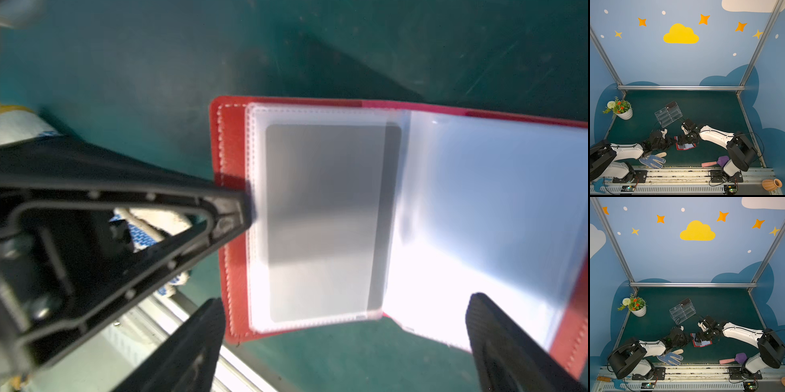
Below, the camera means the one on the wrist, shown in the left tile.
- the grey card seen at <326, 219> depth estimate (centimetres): 10.9
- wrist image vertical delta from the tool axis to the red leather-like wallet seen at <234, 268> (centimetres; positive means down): -0.5
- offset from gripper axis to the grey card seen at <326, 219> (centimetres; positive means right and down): (-0.8, -2.1)
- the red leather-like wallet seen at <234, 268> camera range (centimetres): 10.8
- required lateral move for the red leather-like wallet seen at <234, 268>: left
